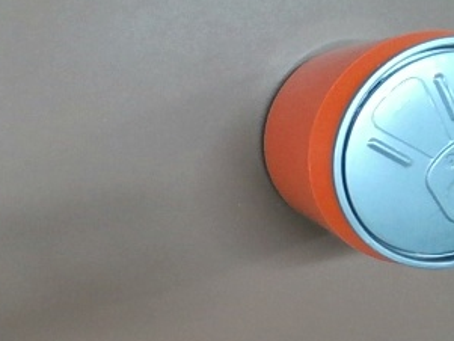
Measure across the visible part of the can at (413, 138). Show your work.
Actual size ≈ 16.5 cm
Edges: (413, 33), (413, 264)
Size in the image = 264 - 33 = 231 px
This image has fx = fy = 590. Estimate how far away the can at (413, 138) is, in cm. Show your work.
Depth = focal length × actual size / size in the image = 590 × 16.5 / 231 = 42.1 cm
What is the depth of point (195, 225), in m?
0.632
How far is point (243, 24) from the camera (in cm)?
57.7
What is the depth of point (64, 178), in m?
0.617
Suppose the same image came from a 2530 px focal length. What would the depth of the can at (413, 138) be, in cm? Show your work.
Depth = focal length × actual size / size in the image = 2530 × 16.5 / 231 = 180.7 cm
